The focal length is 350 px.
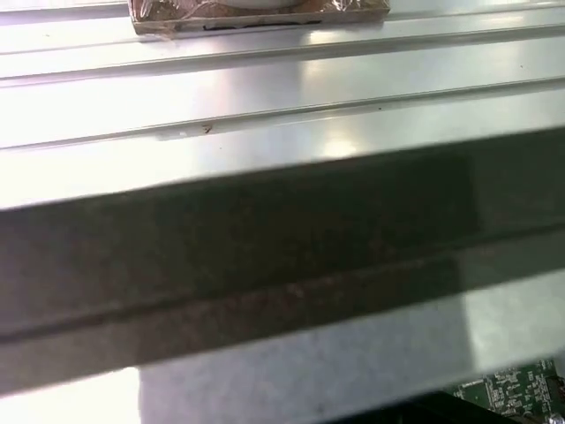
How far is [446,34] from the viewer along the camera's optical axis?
243 mm

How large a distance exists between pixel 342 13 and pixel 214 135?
11.3 centimetres

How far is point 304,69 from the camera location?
0.740ft

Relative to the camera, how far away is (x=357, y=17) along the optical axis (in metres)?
0.227

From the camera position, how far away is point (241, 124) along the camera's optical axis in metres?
0.215

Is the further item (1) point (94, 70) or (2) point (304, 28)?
(2) point (304, 28)

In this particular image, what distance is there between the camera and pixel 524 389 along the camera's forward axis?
0.618 feet

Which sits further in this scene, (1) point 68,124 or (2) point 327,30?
(2) point 327,30

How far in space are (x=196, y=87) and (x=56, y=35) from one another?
86 millimetres

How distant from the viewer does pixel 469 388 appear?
0.184 metres

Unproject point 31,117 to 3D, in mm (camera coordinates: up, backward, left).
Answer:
(56, -195, 141)

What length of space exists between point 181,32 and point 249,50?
0.139ft

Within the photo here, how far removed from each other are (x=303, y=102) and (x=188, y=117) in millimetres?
72

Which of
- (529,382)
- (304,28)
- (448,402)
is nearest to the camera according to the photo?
(448,402)

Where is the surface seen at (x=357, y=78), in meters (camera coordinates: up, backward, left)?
(0.092, -0.230, -0.051)

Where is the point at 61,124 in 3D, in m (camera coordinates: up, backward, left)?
(0.052, -0.197, 0.125)

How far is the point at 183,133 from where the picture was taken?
0.684 ft

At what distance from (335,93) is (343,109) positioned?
12 millimetres

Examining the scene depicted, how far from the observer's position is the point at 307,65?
0.742 ft

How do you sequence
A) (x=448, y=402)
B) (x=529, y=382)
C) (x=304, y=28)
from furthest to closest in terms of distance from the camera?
(x=304, y=28) > (x=529, y=382) > (x=448, y=402)

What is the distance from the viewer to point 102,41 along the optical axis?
207 millimetres

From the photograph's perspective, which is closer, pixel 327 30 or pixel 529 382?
pixel 529 382

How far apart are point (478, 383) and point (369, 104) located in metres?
0.175
